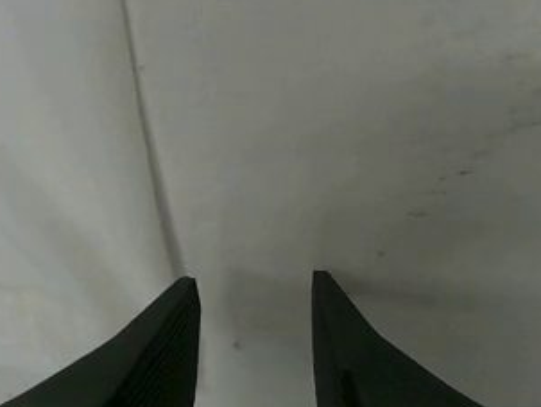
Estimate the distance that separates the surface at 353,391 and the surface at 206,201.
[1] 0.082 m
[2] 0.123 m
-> 1
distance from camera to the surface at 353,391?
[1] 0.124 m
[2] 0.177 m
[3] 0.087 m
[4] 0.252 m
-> 3
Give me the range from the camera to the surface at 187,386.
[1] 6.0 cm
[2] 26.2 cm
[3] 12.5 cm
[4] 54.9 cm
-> 3
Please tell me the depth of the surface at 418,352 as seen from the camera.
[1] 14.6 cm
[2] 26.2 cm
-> 1
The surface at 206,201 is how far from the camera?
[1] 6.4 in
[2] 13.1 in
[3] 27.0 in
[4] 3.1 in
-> 1
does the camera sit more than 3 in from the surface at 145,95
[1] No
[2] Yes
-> 2
